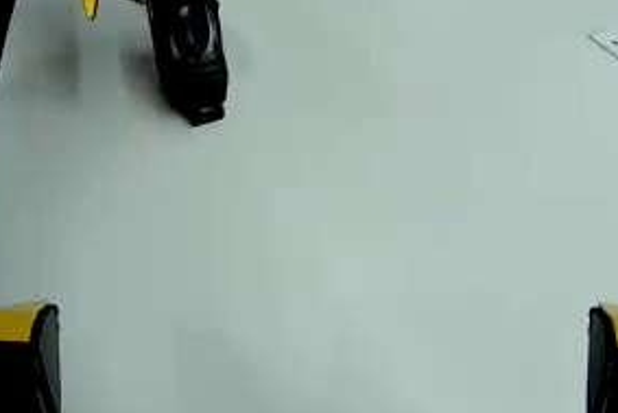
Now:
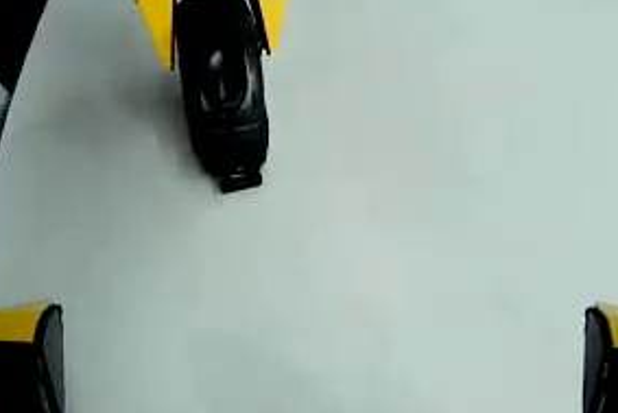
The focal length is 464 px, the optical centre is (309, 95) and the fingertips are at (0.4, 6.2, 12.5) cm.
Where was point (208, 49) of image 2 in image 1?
[177, 4]
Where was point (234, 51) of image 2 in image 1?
[198, 5]
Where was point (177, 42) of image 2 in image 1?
[152, 8]
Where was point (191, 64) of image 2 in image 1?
[162, 16]
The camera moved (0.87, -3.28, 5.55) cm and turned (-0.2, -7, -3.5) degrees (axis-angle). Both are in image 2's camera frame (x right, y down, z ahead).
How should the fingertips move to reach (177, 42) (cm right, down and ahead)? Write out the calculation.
In image 1: (152, 8)
Lens distortion: too large to triangulate
Estimated depth ≈ 24.6 cm
Right of the camera ≈ -7.2 cm
Down from the camera ≈ -2.9 cm
Offset = (right, down, depth) − fingertips = (-7.2, -2.9, 24.6) − (0.4, 6.2, 12.5) = (-7.6, -9.1, 12.1) cm
Between the fingers? no
